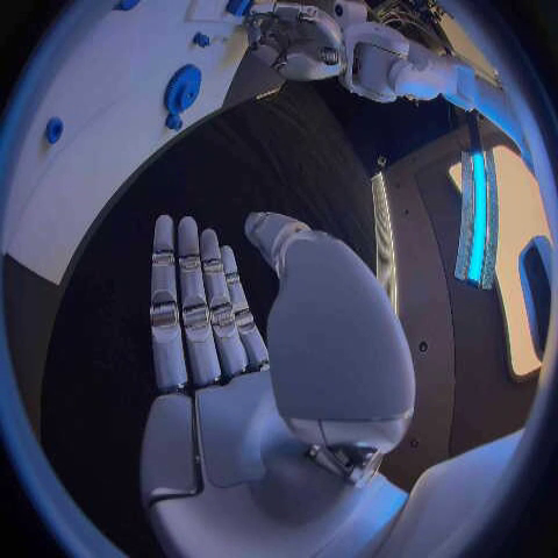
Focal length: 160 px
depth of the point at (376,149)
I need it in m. 1.88 m
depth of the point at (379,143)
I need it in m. 1.78 m
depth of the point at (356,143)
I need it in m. 1.92 m
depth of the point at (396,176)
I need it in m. 1.84 m
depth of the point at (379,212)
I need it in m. 2.05 m
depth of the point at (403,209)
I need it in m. 1.67 m
